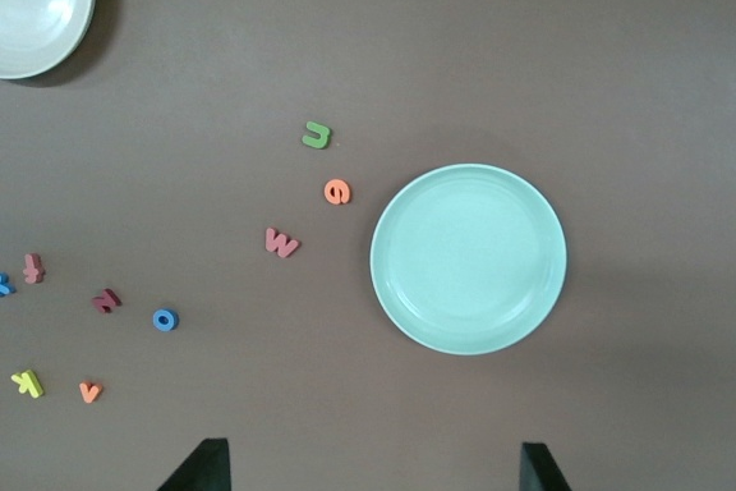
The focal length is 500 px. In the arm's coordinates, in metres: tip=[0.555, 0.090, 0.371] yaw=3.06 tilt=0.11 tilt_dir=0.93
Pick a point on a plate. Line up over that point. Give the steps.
Plate: pixel (469, 255)
Going straight down, the gripper lands at: (419, 255)
Offset right in the image ≈ 0.053 m
Offset up in the image ≈ 0.000 m
Image right, in the arm's axes = (cos(yaw), sin(yaw)) = (cos(3.06), sin(3.06)) = (-0.997, 0.082)
Image up, in the arm's axes = (-sin(yaw), cos(yaw)) = (-0.082, -0.997)
Move = offset right × image right + offset up × image up = 0.053 × (-0.997, 0.082) + 0.000 × (-0.082, -0.997) = (-0.053, 0.004) m
New position = tip + move = (0.555, 0.090) + (-0.053, 0.004) = (0.502, 0.094) m
Distance to move = √((-0.053)² + 0.004²) = 0.053 m
Already lined up (within 0.02 m)? 0.053 ≥ 0.02, so no
